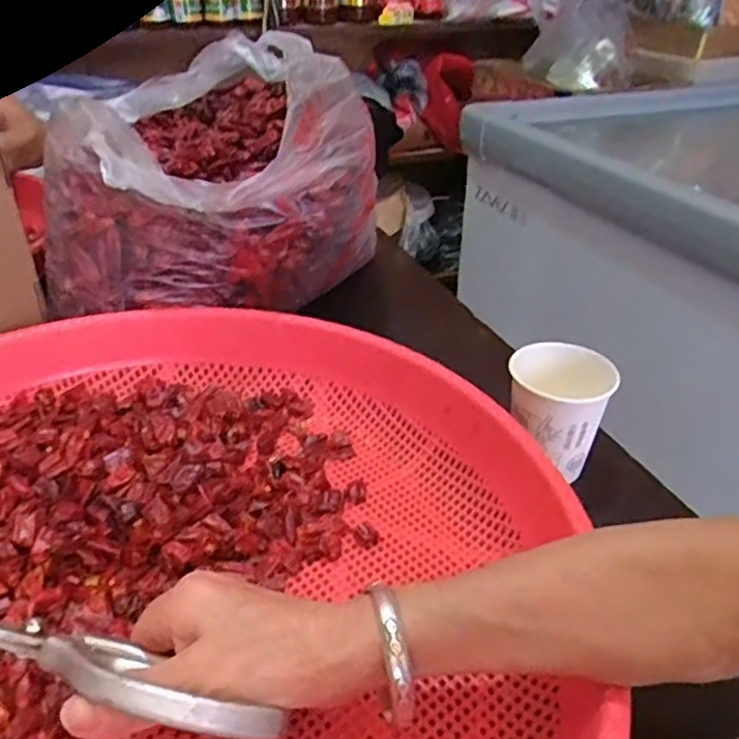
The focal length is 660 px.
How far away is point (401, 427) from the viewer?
0.508 m

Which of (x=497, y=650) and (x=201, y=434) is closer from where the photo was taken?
(x=497, y=650)

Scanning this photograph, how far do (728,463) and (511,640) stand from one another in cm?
94.9

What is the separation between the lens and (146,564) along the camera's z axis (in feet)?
1.288

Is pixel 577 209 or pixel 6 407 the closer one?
pixel 6 407

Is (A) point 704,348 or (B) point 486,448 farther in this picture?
(A) point 704,348

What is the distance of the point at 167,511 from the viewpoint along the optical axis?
0.415m

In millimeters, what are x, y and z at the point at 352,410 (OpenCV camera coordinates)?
(-14, 33, 530)

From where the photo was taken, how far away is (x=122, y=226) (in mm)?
540

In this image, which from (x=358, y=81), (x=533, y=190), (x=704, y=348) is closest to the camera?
(x=704, y=348)

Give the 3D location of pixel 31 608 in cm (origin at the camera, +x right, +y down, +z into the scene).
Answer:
(-18.3, 12.9, 35.7)

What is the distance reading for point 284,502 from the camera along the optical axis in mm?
442

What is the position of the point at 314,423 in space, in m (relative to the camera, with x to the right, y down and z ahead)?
(-0.045, 0.044, 0.534)

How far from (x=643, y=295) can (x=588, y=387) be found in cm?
58.4

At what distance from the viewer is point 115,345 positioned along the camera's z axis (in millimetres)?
549

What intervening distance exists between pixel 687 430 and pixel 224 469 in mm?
903

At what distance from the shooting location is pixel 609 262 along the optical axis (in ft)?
3.317

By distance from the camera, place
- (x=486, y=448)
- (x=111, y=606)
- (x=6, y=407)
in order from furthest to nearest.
(x=6, y=407) → (x=486, y=448) → (x=111, y=606)

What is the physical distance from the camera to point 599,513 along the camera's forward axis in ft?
1.623

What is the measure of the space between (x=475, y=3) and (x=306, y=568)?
1851mm

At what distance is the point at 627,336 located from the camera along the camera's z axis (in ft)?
3.599

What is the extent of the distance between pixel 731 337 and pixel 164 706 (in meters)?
0.839

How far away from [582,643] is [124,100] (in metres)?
0.733
